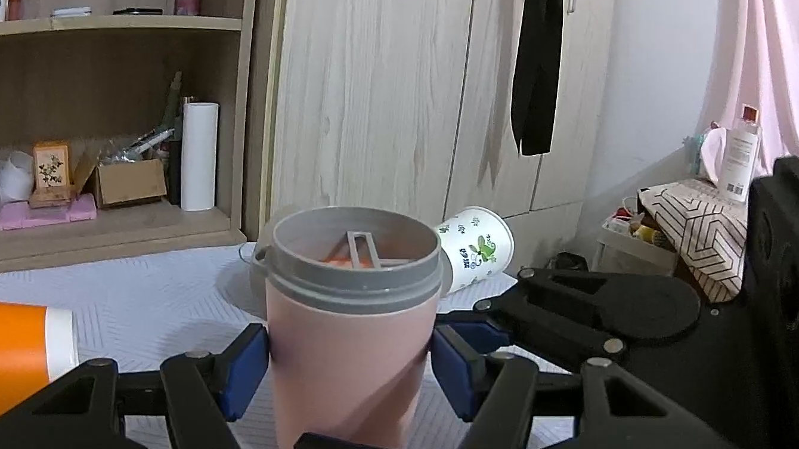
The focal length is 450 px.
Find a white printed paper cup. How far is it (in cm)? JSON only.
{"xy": [475, 247], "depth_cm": 35.3}
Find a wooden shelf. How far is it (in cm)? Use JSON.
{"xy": [90, 24], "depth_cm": 48.2}
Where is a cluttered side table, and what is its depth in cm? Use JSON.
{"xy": [699, 226], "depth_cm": 52.7}
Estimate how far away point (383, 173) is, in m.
0.764
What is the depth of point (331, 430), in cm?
13.2
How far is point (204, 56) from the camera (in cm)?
72.8
